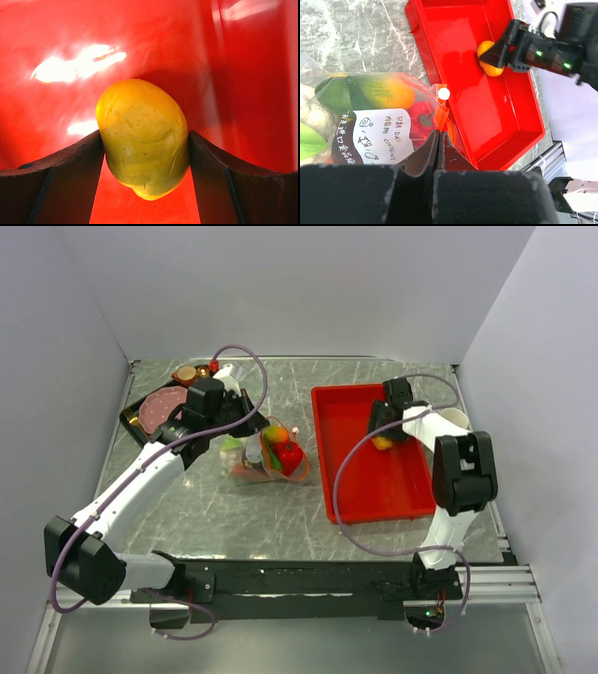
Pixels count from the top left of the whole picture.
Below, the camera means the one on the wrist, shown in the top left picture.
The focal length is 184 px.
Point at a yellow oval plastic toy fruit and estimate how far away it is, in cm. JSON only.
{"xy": [140, 135], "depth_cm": 11.1}
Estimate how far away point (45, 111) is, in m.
0.18
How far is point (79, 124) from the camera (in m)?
0.18
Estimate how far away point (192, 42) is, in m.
0.15
